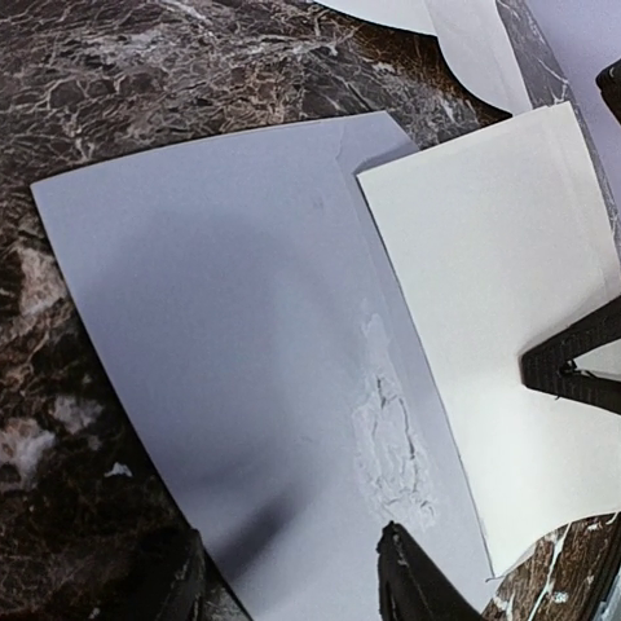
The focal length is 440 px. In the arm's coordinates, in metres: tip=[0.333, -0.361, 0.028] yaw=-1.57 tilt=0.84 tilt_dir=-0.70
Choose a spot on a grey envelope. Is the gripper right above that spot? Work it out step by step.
Grey envelope: pixel (230, 325)
Spot straight below the gripper: (256, 531)
Error right in the image ≈ -0.007 m
Error up in the image ≈ 0.053 m
Image right, in the arm's axes = (cos(yaw), sin(yaw)) = (cos(-1.57), sin(-1.57)) = (0.001, -1.000)
Image up, in the arm's axes = (-sin(yaw), cos(yaw)) = (1.000, 0.001)
Move = error right × image right + error up × image up = -0.007 × (0.001, -1.000) + 0.053 × (1.000, 0.001) = (0.053, 0.007) m
Goal = tip + move = (0.333, -0.361) + (0.053, 0.007) = (0.386, -0.354) m
Distance to move = √(0.053² + 0.007²) = 0.053 m
Lined up (within 0.02 m)? 0.053 ≥ 0.02, so no
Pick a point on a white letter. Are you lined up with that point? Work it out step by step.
White letter: pixel (488, 272)
Spot straight below the gripper: (256, 531)
Error right in the image ≈ 0.085 m
Error up in the image ≈ 0.077 m
Image right, in the arm's axes = (cos(yaw), sin(yaw)) = (cos(-1.57), sin(-1.57)) = (0.001, -1.000)
Image up, in the arm's axes = (-sin(yaw), cos(yaw)) = (1.000, 0.001)
Move = error right × image right + error up × image up = 0.085 × (0.001, -1.000) + 0.077 × (1.000, 0.001) = (0.077, -0.085) m
Goal = tip + move = (0.333, -0.361) + (0.077, -0.085) = (0.410, -0.446) m
Distance to move = √(0.077² + (-0.085)²) = 0.115 m
Lined up (within 0.02 m)? 0.115 ≥ 0.02, so no
